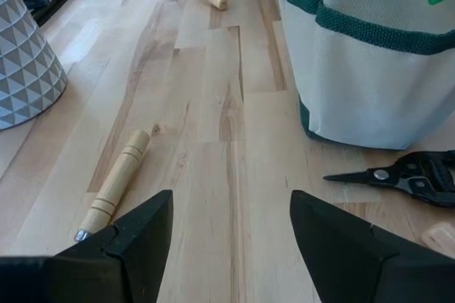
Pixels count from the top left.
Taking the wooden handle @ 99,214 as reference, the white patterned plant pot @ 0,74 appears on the left side in the photo.
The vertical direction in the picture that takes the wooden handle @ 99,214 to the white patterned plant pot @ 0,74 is up.
